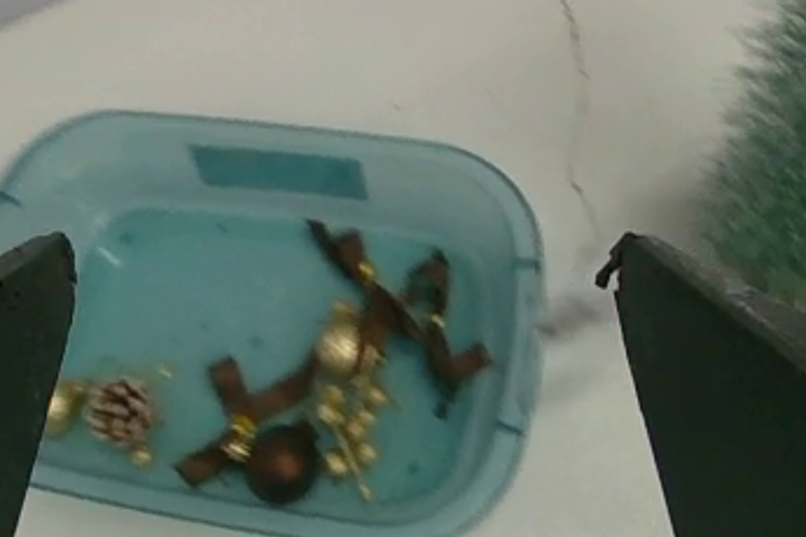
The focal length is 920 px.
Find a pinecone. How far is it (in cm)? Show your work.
Pixel: (120, 405)
Edge pixels: (87, 412), (153, 412)
Size in the image = 153 - 87 = 66 px
Real size ≈ 4.2 cm
Depth = focal length × real size / size in the image = 920 × 4.2 / 66 = 58.5 cm
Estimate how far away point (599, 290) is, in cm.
61.7
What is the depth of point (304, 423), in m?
0.579
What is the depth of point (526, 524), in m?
0.551
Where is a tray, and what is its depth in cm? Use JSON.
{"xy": [183, 211], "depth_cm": 68.7}
